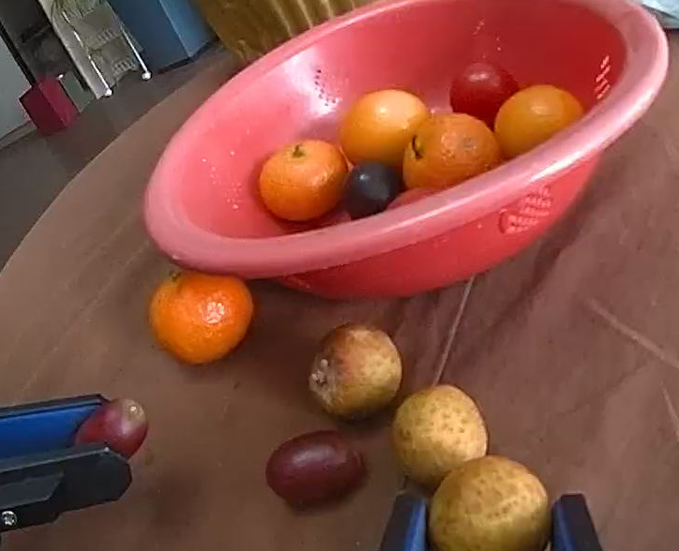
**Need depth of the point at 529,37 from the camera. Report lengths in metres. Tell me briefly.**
From the viewpoint of this photo, the point at 529,37 is 0.234 metres away.

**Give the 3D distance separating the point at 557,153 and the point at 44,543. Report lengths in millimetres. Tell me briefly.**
As the crow flies, the point at 557,153 to the point at 44,543 is 226 millimetres.

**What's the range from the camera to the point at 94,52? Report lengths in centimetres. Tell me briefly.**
In this image, the depth of the point at 94,52 is roughly 268.3 centimetres.

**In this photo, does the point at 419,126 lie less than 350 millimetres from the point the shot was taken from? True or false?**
True.

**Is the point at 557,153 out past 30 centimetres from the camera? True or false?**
False.

